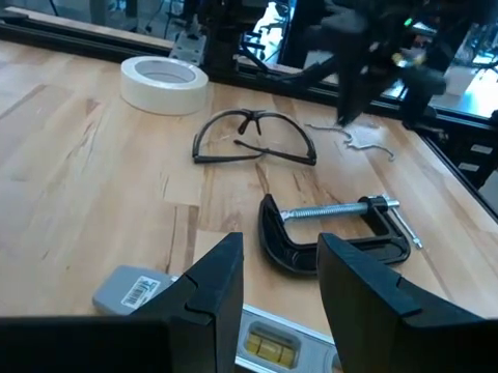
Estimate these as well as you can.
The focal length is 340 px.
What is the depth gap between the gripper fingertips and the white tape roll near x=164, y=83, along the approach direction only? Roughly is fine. approx. 35 cm
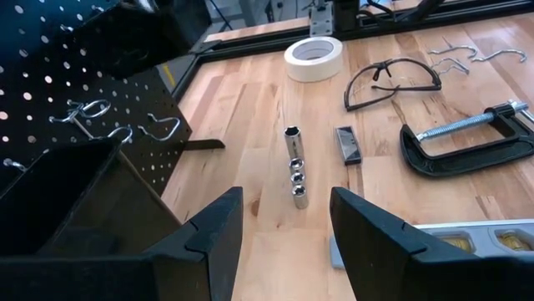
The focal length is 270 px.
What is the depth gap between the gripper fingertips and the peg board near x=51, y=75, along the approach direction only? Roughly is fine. approx. 16 cm
